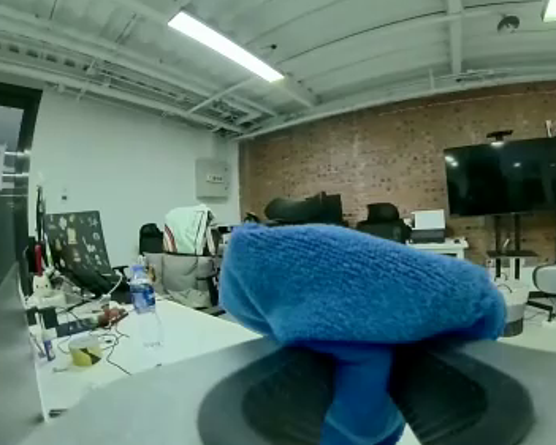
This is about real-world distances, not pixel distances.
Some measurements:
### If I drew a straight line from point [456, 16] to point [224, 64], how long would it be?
2439 mm

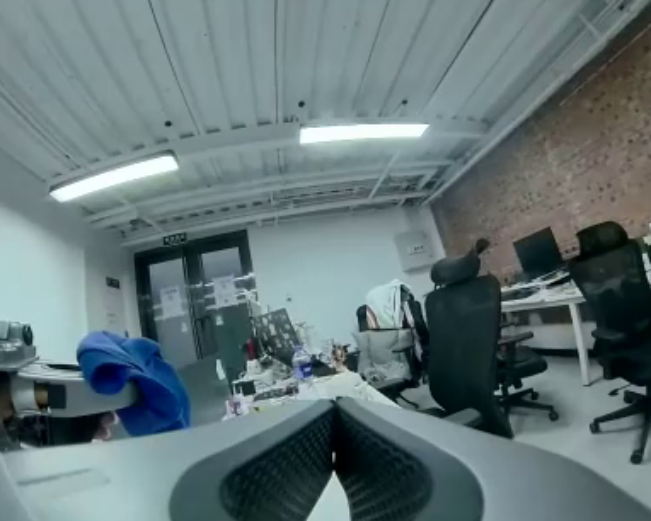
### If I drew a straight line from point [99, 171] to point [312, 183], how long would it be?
2235 mm

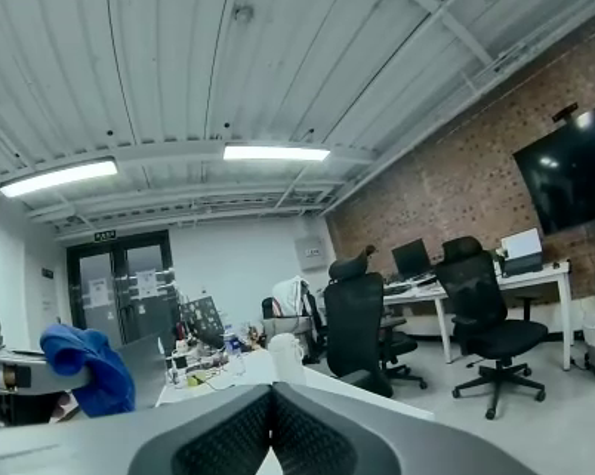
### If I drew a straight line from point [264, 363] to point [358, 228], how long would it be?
3261 mm

